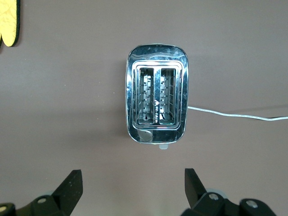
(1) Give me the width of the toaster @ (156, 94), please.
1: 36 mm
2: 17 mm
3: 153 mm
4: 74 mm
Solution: 3
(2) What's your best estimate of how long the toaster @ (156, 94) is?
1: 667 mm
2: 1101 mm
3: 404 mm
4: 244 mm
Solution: 4
